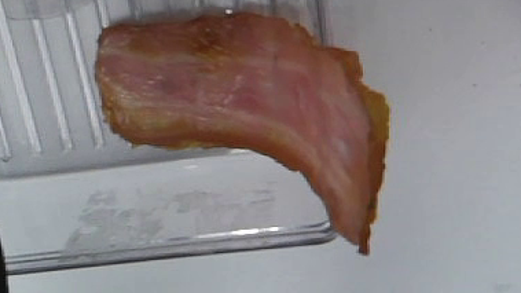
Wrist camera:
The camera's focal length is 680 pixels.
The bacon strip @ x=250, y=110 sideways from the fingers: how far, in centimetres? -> 0.6 centimeters to the left
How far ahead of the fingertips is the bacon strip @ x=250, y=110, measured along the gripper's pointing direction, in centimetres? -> ~9.9 centimeters
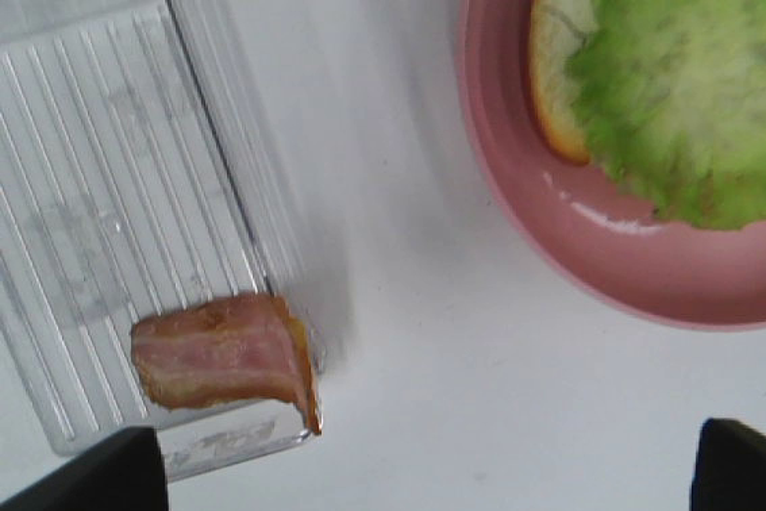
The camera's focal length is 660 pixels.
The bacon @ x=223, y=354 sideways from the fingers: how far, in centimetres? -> 8.5 centimeters to the left
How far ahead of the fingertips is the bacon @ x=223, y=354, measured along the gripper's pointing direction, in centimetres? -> ~15.4 centimeters
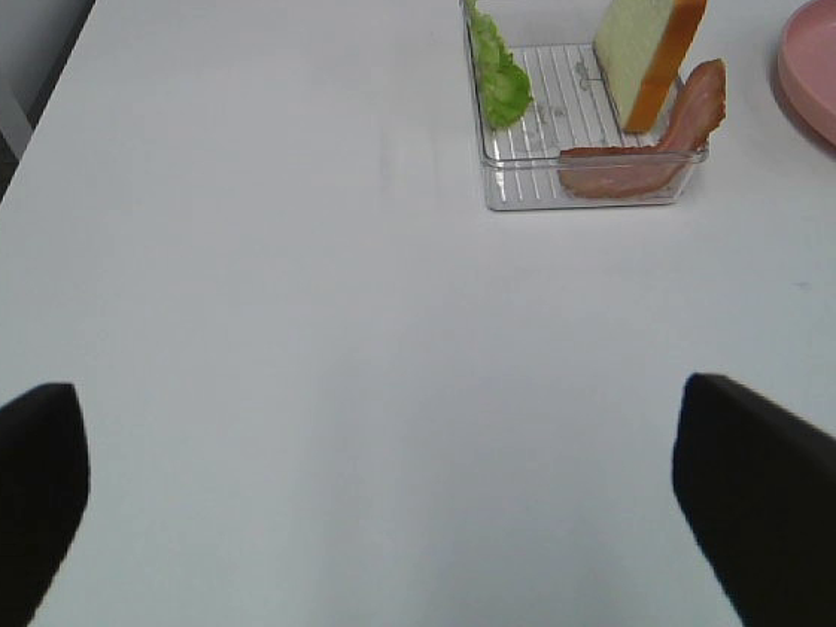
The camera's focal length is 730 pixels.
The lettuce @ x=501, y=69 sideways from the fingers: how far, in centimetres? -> 9.1 centimeters to the right
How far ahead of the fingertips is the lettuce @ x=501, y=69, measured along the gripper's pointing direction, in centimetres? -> ~41.9 centimeters
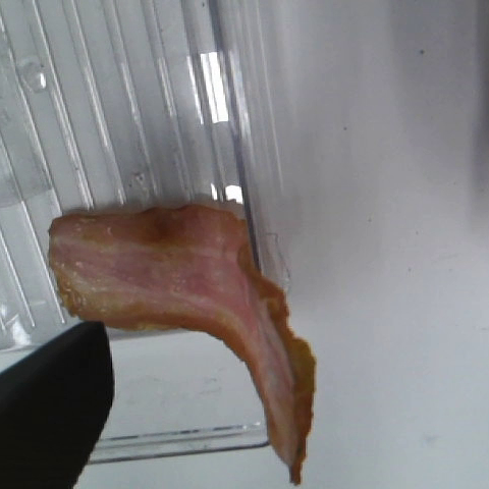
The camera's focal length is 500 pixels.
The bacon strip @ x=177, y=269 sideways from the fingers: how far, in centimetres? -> 4.2 centimeters to the left
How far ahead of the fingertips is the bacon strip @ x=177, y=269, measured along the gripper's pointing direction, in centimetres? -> ~5.1 centimeters
